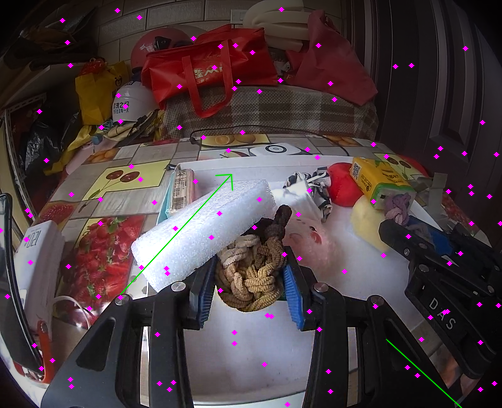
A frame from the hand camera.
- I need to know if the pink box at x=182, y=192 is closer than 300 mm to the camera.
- Yes
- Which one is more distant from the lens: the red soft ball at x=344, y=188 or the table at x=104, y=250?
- The red soft ball
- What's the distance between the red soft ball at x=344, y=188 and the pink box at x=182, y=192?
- Around 180 mm
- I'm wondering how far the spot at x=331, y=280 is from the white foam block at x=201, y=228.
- Around 123 mm
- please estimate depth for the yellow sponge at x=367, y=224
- Around 159 mm
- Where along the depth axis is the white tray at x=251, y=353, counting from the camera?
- Around 103 mm
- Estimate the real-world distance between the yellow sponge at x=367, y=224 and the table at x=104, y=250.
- Around 277 mm
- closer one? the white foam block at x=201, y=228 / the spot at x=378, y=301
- The spot at x=378, y=301
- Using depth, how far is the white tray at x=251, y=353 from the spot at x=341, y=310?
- Around 81 mm
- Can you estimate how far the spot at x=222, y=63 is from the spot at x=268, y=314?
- Around 532 mm
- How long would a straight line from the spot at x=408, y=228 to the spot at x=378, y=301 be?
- Around 93 mm
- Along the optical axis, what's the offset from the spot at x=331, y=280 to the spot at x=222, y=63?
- Around 252 mm
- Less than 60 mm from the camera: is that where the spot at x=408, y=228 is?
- No
